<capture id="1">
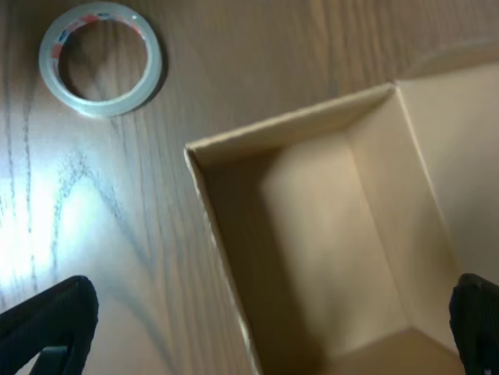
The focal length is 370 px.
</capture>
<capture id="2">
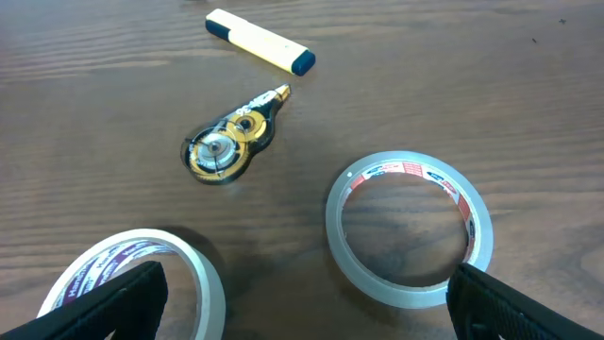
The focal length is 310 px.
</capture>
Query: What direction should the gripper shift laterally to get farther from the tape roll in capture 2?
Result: Left.
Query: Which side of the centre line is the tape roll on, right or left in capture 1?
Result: Left.
